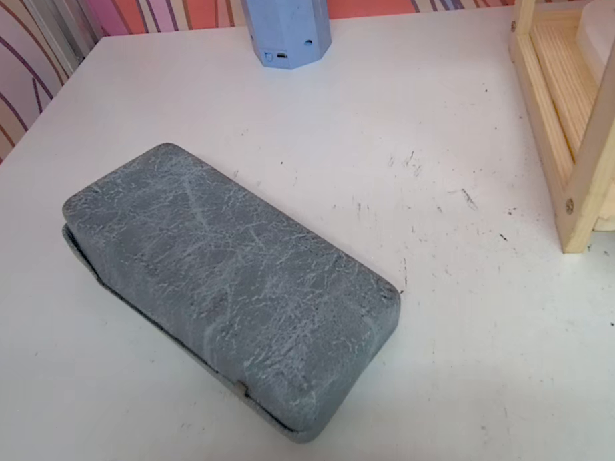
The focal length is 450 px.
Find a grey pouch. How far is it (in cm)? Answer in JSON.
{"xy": [274, 308], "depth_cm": 17.5}
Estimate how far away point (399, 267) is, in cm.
21.8
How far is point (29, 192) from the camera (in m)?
0.283
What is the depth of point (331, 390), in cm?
15.7
